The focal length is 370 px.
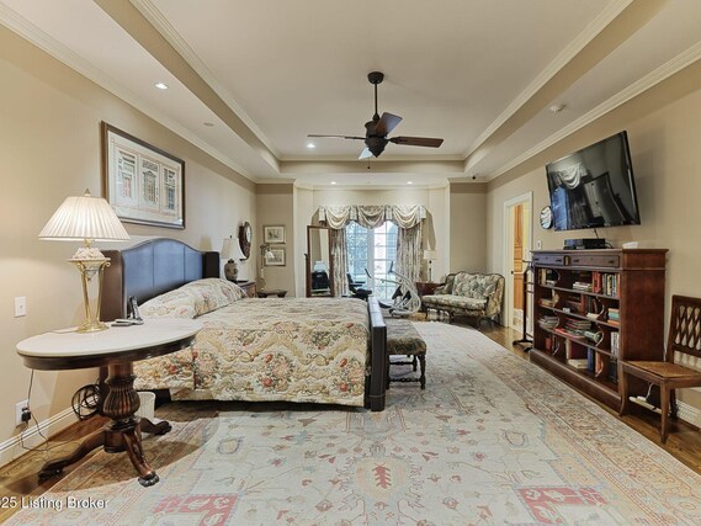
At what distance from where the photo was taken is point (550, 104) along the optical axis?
3.44 metres

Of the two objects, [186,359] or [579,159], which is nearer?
[186,359]

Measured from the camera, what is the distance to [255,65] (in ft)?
11.2

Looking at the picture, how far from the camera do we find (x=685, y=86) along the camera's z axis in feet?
8.59

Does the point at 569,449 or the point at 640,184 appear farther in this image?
the point at 640,184

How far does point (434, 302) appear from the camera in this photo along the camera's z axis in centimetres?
649

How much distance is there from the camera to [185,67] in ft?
10.6

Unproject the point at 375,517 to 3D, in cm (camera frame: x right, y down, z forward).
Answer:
(12, 121, 174)

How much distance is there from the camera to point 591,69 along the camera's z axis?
279 centimetres

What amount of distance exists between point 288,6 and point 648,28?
7.74ft

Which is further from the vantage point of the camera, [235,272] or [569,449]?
[235,272]

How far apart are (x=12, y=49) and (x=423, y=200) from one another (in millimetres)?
6543

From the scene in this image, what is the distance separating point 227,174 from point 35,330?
12.3 ft

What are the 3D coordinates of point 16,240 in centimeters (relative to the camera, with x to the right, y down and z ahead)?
(-202, -14, 232)

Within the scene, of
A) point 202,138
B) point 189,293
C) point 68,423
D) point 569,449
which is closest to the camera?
point 569,449

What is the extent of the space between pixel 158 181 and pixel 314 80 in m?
1.85

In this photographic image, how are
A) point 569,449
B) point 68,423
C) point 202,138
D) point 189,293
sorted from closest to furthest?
1. point 569,449
2. point 68,423
3. point 189,293
4. point 202,138

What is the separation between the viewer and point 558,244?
175 inches

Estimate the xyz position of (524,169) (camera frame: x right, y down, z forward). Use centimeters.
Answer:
(260, -140, 539)

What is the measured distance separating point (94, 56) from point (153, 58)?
1.29ft

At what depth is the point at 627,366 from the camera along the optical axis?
8.86 feet

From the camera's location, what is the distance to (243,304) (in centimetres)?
395

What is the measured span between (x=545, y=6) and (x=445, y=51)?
81 cm
